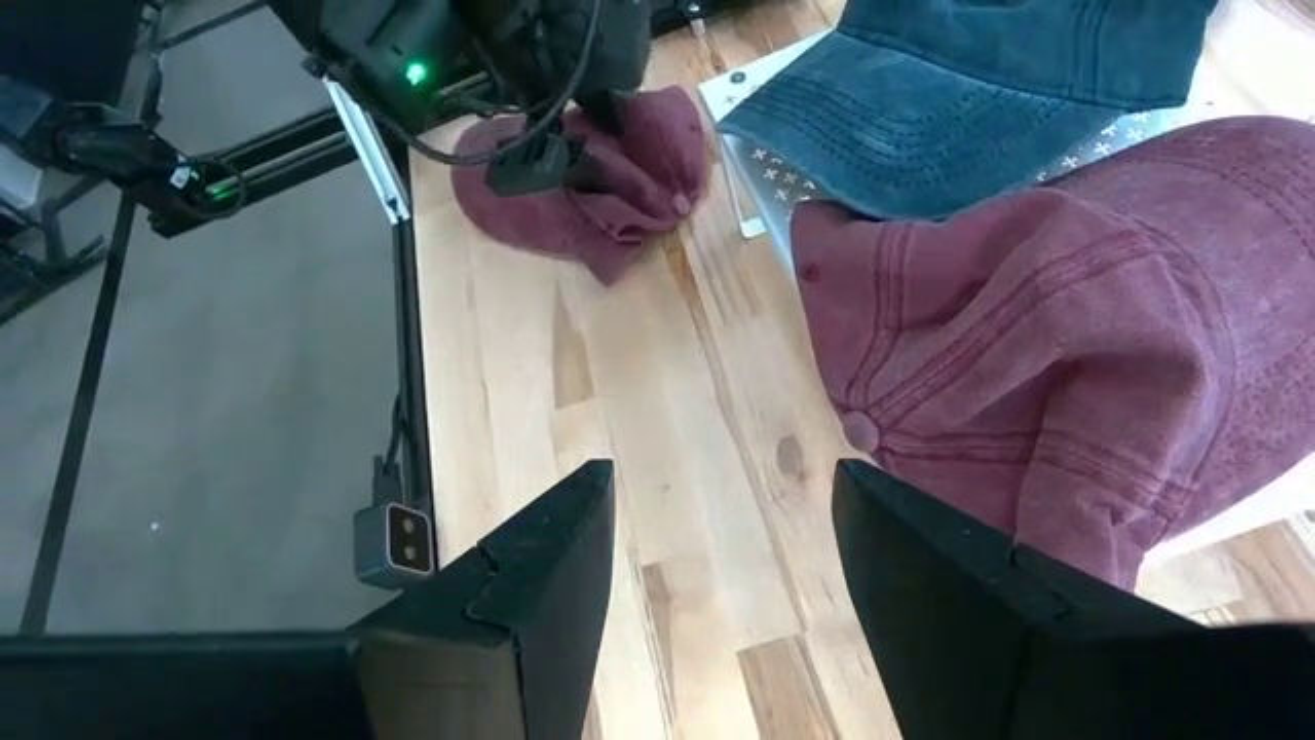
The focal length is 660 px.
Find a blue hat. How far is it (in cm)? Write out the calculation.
Pixel: (948, 91)
Opposite edges: (736, 108), (1157, 108)
Span in the image = 1157 − 736 = 421 px
True span ≈ 18.0 cm
Distance from the camera = focal length × true span / span in the image = 660 × 18.0 / 421 = 28.2 cm
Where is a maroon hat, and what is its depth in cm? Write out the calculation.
Pixel: (1065, 331)
Opposite edges: (1052, 183), (1133, 582)
Span in the image = √((1133 − 1052)² + (582 − 183)²) = 407 px
True span ≈ 14.1 cm
Distance from the camera = focal length × true span / span in the image = 660 × 14.1 / 407 = 22.9 cm
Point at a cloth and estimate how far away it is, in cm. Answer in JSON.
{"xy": [590, 227], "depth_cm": 48.9}
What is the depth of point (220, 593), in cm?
144.5
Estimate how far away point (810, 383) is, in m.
0.444
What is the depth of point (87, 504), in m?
1.668
